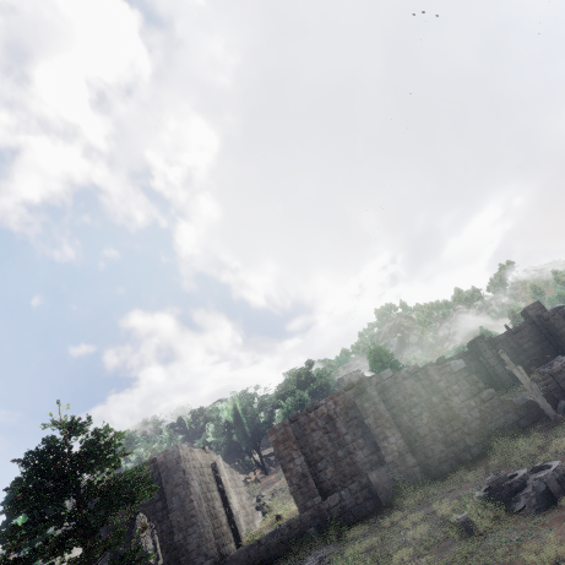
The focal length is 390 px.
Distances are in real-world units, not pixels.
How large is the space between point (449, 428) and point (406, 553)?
27.9ft

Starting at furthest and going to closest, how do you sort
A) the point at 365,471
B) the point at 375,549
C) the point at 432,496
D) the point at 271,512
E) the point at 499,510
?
the point at 271,512 > the point at 365,471 > the point at 432,496 > the point at 375,549 > the point at 499,510

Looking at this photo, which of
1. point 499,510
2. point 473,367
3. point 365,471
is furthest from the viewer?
point 473,367

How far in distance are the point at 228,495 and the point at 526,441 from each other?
59.2 ft

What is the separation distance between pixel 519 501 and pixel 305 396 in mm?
38923

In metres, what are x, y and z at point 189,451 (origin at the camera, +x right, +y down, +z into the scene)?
(-5.45, 10.07, 24.23)

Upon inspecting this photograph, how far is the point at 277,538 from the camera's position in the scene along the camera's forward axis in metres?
19.7

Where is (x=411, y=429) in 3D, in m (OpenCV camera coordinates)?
(6.71, 7.60, 20.24)

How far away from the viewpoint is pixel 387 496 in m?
19.2

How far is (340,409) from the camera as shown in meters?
21.6

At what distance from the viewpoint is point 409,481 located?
62.6 feet

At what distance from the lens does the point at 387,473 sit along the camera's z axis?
1960 centimetres

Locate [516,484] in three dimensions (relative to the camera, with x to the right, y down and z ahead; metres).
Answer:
(7.42, 6.39, 12.24)

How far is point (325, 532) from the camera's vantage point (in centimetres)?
1833

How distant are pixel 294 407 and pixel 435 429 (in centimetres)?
3272

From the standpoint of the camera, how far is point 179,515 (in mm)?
20842

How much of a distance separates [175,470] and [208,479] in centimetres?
402

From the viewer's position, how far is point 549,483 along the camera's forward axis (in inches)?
445

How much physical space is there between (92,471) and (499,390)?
26152 millimetres

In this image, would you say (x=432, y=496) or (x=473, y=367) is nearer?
(x=432, y=496)

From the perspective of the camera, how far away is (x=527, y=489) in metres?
12.0

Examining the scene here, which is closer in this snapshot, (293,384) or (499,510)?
(499,510)

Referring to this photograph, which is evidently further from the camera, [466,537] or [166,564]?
[166,564]
